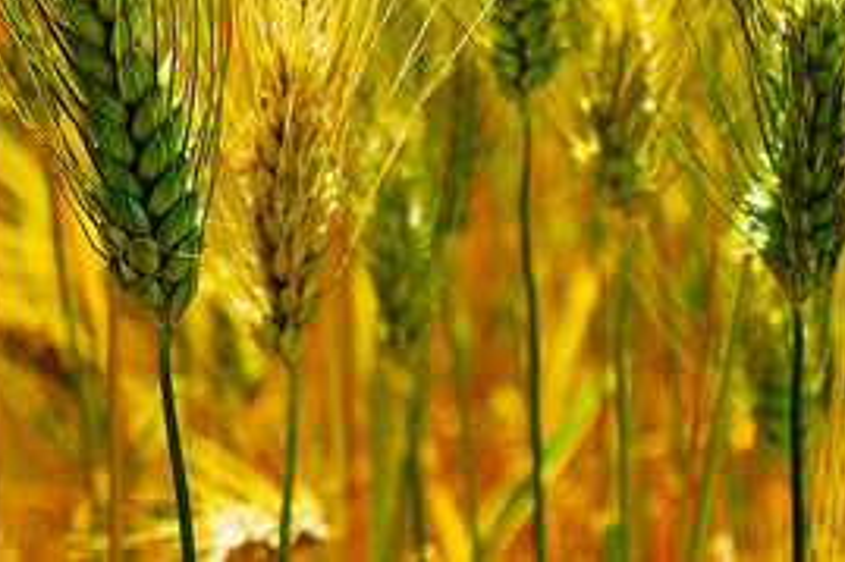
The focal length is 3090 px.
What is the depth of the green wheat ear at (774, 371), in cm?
65.5
